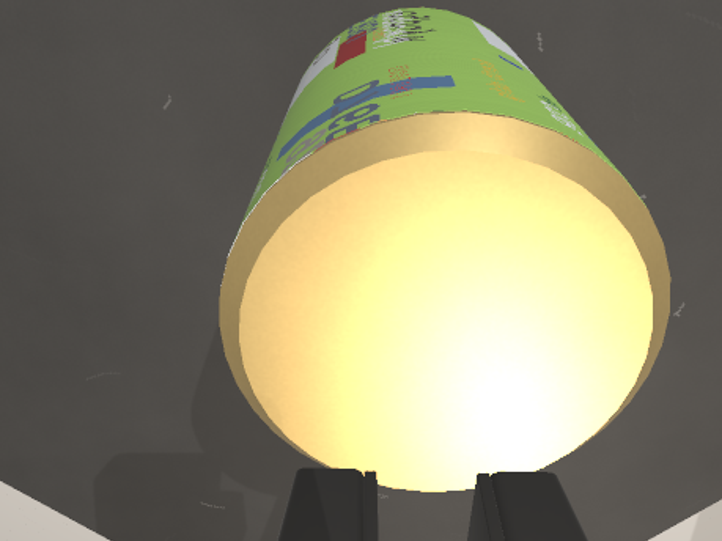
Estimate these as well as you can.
Along the viewing direction, how far away is the spot at pixel (60, 147) (inches)? 8.2
depth from camera for the spot at pixel (609, 398)
(Unit: inches) 4.4
Range to the can seen at (439, 264) (inches)? 4.0
Checking: how far is the spot at pixel (304, 126) from my camera right now (inches)? 4.6
How far is the spot at pixel (63, 252) from me, looking through this camera (inches)? 8.9
Estimate the true distance between the spot at pixel (244, 439) and the can seen at (439, 264). (Unit: inches) 7.4
